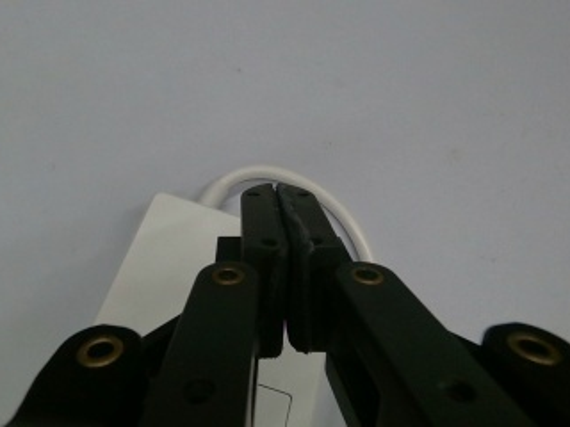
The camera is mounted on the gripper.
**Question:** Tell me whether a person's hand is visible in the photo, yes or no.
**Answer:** No.

**Question:** depth of the point at (488, 63)
A rough figure will do.
**Answer:** The point at (488, 63) lies at roughly 29 cm from the camera.

**Question:** Let me know the depth of the point at (4, 287). A rough figure will do.
**Answer:** The point at (4, 287) sits 15 cm from the camera.

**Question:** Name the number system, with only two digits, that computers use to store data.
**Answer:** Binary

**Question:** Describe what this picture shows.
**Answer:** A black robotic gripper is in front of a flat white object with a white cable curving from it, on a plain pale surface.

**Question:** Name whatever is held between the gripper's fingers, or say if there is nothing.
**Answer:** Nothing that can be seen.

**Question:** What's the distance from my viewpoint to the point at (164, 255)? A rough figure will do.
**Answer:** The distance from the camera to the point at (164, 255) is 15 cm.

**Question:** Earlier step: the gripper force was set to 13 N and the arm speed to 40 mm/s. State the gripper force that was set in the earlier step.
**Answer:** 13 N

**Question:** How far back from the lens is the point at (257, 225)? A rough figure will do.
**Answer:** From the look of it, the point at (257, 225) is 9 cm from the camera.

